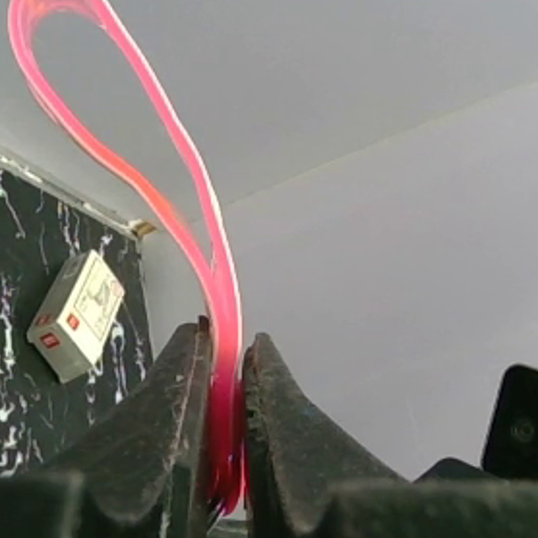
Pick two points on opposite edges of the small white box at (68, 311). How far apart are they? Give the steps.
Actual size ≈ 6.3 cm
Edges: (44, 298), (109, 334)
Size in pixels = √((109 − 44)² + (334 − 298)²) = 74 px
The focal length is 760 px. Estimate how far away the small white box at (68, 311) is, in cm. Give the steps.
Depth = focal length × actual size / size in pixels = 760 × 6.3 / 74 = 64.7 cm
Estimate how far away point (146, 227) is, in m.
0.900
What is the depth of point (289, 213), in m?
0.839
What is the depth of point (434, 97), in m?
0.766
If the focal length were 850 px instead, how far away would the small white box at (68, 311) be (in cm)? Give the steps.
Depth = focal length × actual size / size in pixels = 850 × 6.3 / 74 = 72.4 cm
